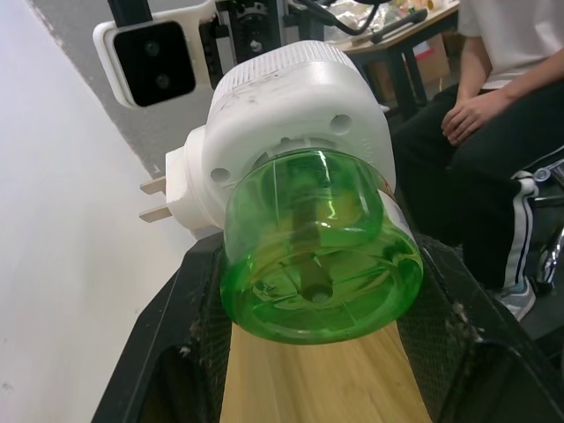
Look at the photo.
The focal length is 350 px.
Give me the range from the camera to the seated person seen at <494, 132>. In inches, please.
Answer:
34.0 inches
Does the camera see the surface at <447, 107> at a greater distance than the translucent green bottle seen at <317, 256>? (Y/N)
Answer:
Y
How much extra depth does the surface at <185, 178> have over the surface at <393, 255>? In inches, please.
Answer:
1.6 inches
depth of the surface at <343, 141>
In inches, please.
Answer:
3.5 inches
Compute the depth difference, the surface at <215, 31> minus the surface at <446, 345>. In inches, please.
Answer:
4.9 inches
depth of the surface at <294, 263>
In inches, please.
Answer:
2.6 inches
